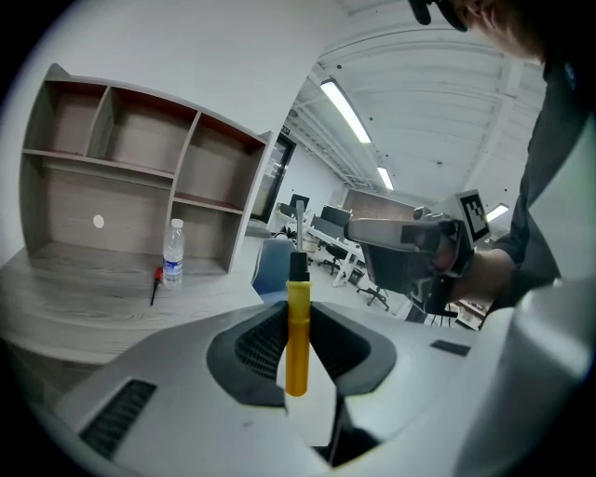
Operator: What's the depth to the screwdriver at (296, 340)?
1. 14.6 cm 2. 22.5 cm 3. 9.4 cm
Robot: 3
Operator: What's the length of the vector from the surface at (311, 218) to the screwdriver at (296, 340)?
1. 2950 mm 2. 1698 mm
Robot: 1
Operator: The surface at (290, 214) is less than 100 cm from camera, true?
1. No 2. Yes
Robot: 1
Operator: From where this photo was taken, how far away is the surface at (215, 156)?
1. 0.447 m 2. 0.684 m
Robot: 1
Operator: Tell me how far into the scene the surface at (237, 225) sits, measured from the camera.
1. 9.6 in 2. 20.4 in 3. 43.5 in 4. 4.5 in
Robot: 2
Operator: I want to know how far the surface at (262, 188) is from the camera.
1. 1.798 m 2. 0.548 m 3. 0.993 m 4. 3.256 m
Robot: 4
